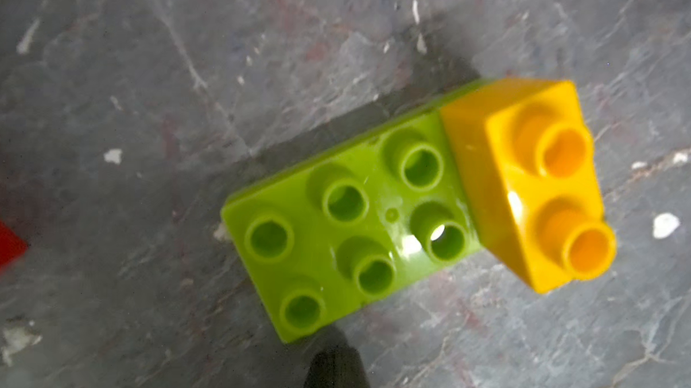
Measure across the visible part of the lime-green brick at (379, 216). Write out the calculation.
True size ≈ 3.1 cm
Edges: (345, 143), (411, 283)
Size in pixels = √((411 − 345)² + (283 − 143)²) = 155 px
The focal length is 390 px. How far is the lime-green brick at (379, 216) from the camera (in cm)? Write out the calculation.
Distance from the camera = focal length × true size / size in pixels = 390 × 3.1 / 155 = 7.8 cm
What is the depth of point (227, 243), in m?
0.09
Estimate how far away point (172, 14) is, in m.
0.08
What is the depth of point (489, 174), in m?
0.07
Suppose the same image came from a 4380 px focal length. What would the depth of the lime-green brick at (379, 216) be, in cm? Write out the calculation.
Distance from the camera = focal length × true size / size in pixels = 4380 × 3.1 / 155 = 87.6 cm
